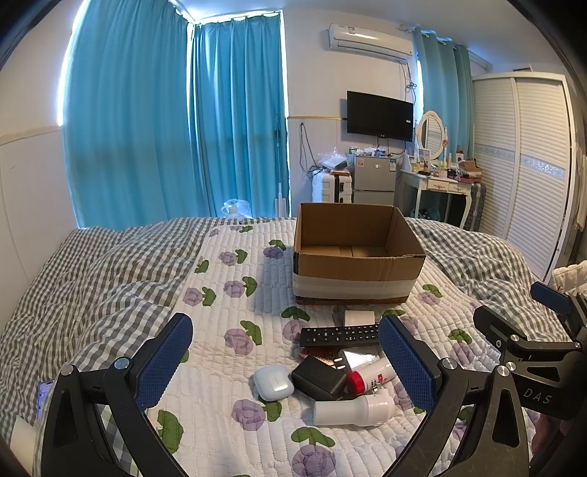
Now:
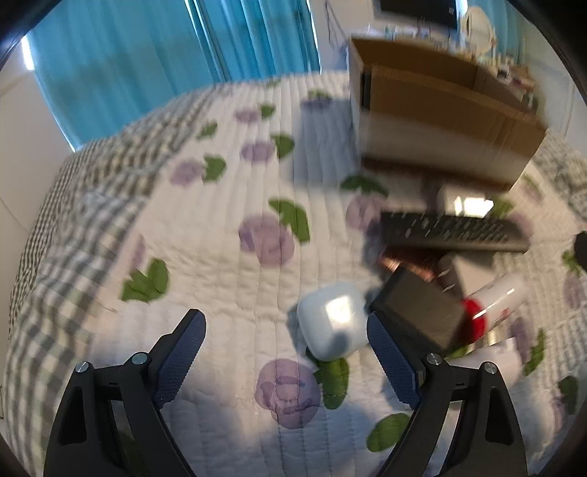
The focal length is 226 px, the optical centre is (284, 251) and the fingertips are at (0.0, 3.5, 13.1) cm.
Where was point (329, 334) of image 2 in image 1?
[270, 388]
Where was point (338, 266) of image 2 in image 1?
[276, 358]
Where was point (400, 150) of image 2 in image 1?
[317, 293]
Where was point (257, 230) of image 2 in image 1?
[234, 336]
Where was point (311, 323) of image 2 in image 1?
[260, 382]
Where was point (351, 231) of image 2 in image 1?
[285, 340]
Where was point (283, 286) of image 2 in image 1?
[246, 365]
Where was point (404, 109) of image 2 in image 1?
[317, 272]
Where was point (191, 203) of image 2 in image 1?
[197, 317]
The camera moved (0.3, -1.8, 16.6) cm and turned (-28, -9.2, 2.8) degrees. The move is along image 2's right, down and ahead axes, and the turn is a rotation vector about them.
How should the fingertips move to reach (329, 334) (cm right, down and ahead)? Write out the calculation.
Match in image 1: (270, 388)
Lens distortion: too large to triangulate
Estimated depth ≈ 13.3 cm
Right of the camera ≈ 2.8 cm
Down from the camera ≈ 5.2 cm
From the fingertips = (right, down, depth) − fingertips = (2.8, 5.2, 13.3) − (0.0, 3.5, 13.1) = (2.8, 1.7, 0.2) cm
Between the fingers? maybe
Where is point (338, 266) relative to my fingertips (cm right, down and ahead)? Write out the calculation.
Match in image 1: (276, 358)
Lens distortion: too large to triangulate
Estimated depth ≈ 17.2 cm
Right of the camera = (x − centre x) × depth ÷ focal length = (338 − 284) × 17.2 ÷ 226 = 4.1 cm
Down from the camera = (y − centre y) × depth ÷ focal length = (266 − 251) × 17.2 ÷ 226 = 1.1 cm
From the fingertips = (right, down, depth) − fingertips = (4.1, 1.1, 17.2) − (0.0, 3.5, 13.1) = (4.1, -2.4, 4.1) cm
Between the fingers? no
